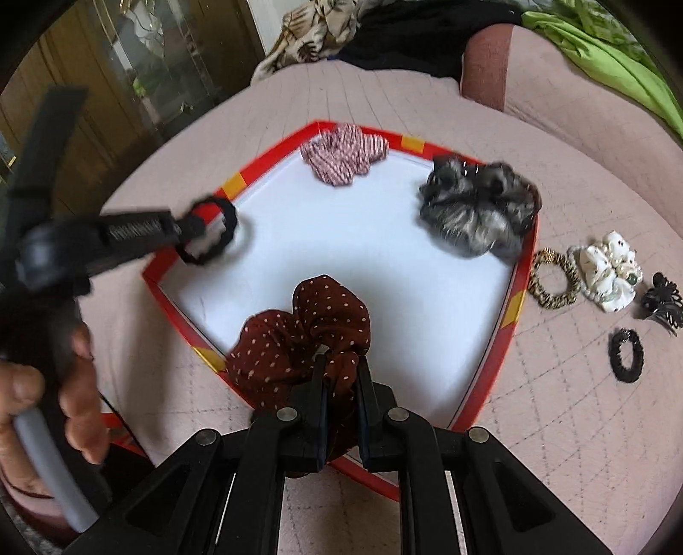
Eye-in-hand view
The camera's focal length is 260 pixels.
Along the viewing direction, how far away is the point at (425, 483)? 1.8 in.
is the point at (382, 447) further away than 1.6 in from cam Yes.
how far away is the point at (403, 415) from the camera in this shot 2.8 in.
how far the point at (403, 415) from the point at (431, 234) 6.0 in.
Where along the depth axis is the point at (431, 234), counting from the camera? 7.5 in.
